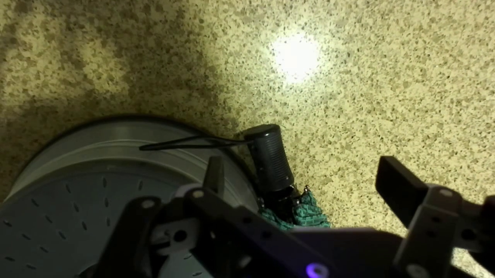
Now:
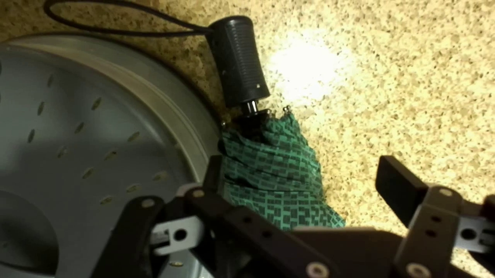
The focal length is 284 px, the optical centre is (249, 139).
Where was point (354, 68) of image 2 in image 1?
[363, 148]
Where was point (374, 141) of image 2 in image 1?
[374, 200]
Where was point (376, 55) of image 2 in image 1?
[381, 138]
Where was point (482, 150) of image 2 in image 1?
hidden
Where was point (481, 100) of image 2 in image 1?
[454, 171]
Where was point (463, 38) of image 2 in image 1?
[446, 126]
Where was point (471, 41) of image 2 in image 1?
[451, 128]
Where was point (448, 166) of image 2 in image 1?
hidden
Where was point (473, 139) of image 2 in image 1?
hidden
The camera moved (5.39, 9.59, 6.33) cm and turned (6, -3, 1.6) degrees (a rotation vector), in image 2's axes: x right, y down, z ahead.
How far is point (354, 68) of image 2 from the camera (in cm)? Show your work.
Match in image 1: (363, 148)
Lens distortion: small
With the camera's turn undone = (363, 148) rotated by (-6, 3, -1.6) degrees = (382, 175)
Shift in y = 175 - 68 = 107 px
Pixels from centre = 175 - 139 = 36 px
Depth = (focal length * move down - pixels from centre * move ahead) / shift = (284 * 9.59 - 36 * 6.33) / 107 = (2723.56 - 227.88) / 107 = 2495.68 / 107 = 23.3 cm
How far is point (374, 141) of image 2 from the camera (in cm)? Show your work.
Match in image 1: (374, 200)
Lens distortion: small
With the camera's turn undone = (374, 200) rotated by (-6, 3, -1.6) degrees = (398, 230)
Shift in y = 230 - 141 = 89 px
Pixels from centre = 230 - 139 = 91 px
Depth = (focal length * move down - pixels from centre * move ahead) / shift = (284 * 9.59 - 91 * 6.33) / 89 = (2723.56 - 576.03) / 89 = 2147.53 / 89 = 24.1 cm
